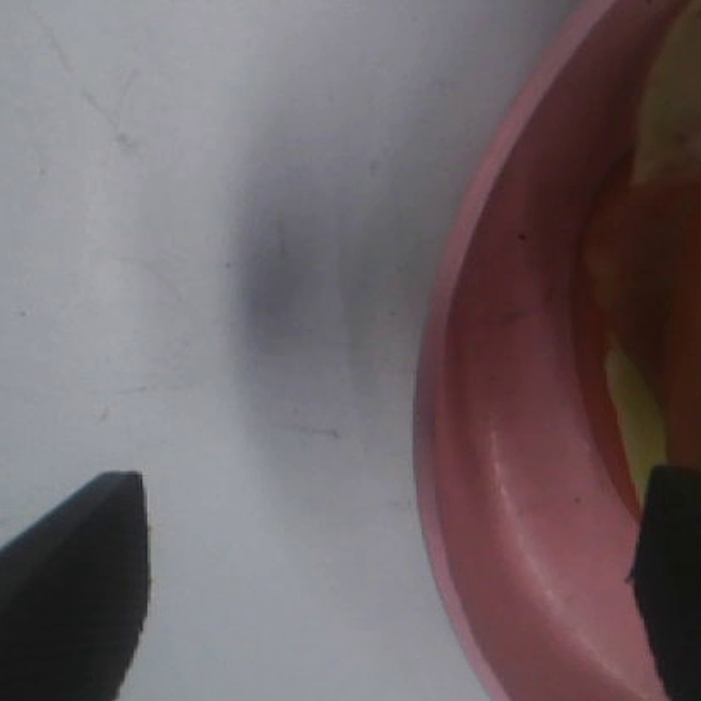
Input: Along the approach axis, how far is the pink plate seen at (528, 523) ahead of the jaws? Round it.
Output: I'd say 5cm.
